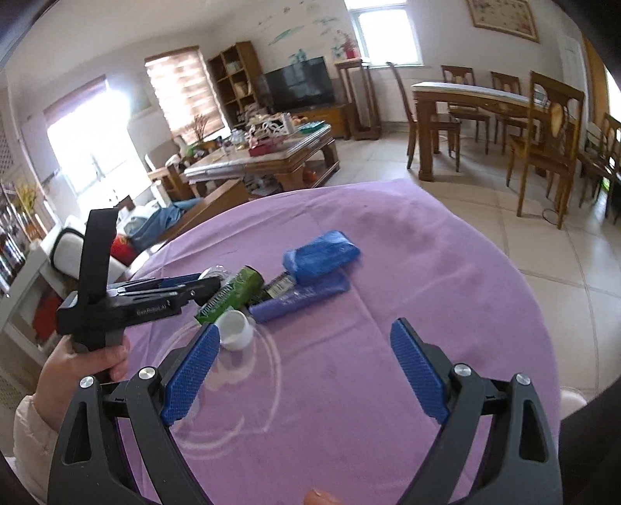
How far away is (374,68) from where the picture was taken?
225.9cm

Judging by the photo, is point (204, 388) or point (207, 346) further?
point (204, 388)

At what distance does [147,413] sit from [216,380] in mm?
148

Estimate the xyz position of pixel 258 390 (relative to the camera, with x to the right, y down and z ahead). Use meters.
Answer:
(-0.037, 0.103, 0.167)

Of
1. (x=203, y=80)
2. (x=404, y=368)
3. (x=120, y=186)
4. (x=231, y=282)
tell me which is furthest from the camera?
(x=203, y=80)

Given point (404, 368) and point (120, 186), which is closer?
point (404, 368)

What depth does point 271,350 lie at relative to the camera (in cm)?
19.4

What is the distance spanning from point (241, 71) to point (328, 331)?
14.150 ft

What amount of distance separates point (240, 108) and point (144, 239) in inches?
146.25

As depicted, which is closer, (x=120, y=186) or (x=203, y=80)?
(x=120, y=186)

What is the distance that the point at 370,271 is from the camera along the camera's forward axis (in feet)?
0.74

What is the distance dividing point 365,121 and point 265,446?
333.7 cm

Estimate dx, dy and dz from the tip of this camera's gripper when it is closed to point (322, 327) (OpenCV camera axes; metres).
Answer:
(0.013, 0.020, 0.068)

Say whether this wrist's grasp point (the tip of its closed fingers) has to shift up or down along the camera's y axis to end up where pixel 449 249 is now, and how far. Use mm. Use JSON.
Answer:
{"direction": "up", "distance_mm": 48}

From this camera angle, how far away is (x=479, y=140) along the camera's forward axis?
2.04 m

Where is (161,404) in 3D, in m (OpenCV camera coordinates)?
(-0.049, 0.049, 0.060)

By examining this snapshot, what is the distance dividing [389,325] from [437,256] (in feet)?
0.29

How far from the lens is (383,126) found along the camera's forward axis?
9.013 ft

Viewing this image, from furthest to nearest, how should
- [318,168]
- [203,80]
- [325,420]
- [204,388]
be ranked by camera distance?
[203,80] > [318,168] > [204,388] > [325,420]

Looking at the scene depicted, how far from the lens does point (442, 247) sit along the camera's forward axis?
0.696 feet

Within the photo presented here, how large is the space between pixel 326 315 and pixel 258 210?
240mm

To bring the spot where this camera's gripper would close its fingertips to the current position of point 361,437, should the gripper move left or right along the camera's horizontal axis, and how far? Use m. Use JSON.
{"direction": "right", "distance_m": 0.035}

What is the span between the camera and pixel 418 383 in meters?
0.08

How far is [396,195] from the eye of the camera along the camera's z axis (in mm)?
299

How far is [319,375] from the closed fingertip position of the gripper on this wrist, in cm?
6.3

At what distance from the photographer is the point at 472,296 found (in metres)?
0.17

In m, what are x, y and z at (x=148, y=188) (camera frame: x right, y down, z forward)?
(-2.263, -1.040, 2.811)
